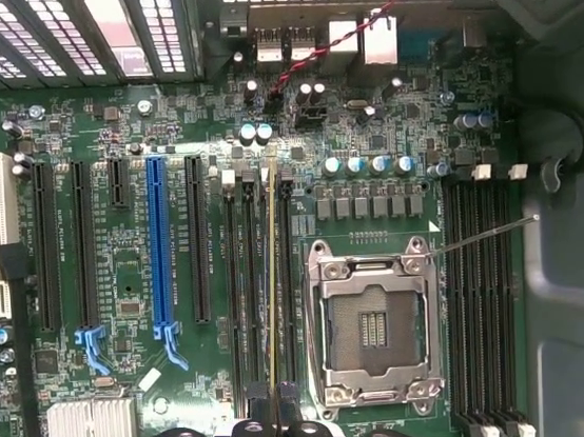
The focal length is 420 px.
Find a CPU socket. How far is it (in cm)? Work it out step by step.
Location: (371, 305)
Edge pixels: (371, 256), (376, 405)
Apparent size = √((376 − 371)² + (405 − 256)²) = 149 px
Actual size ≈ 8.3 cm
Distance from the camera = focal length × actual size / apparent size = 420 × 8.3 / 149 = 23.4 cm
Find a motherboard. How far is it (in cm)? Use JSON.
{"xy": [224, 239], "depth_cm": 23.1}
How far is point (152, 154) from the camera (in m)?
0.229
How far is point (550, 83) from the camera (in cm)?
21.5
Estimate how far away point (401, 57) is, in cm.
23.2
